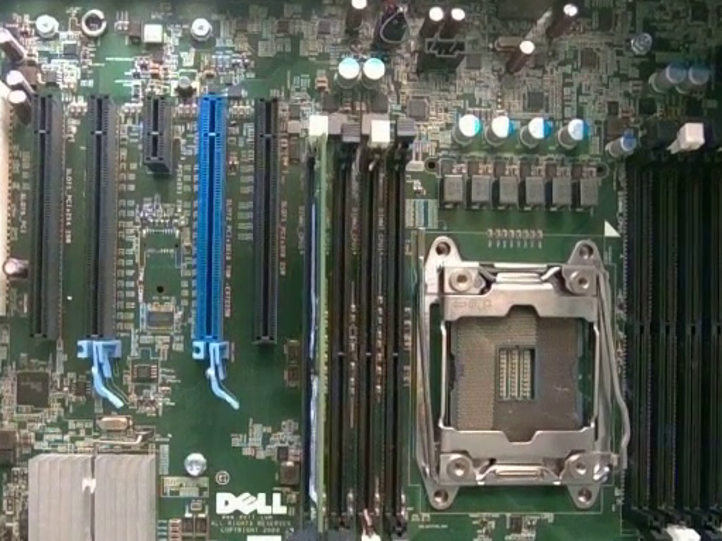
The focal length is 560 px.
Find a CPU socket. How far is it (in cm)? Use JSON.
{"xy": [517, 383], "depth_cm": 21.4}
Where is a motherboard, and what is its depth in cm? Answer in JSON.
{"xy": [370, 277], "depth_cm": 21.3}
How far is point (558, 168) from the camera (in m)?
0.218
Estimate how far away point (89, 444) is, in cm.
21.2
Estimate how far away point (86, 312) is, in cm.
21.2
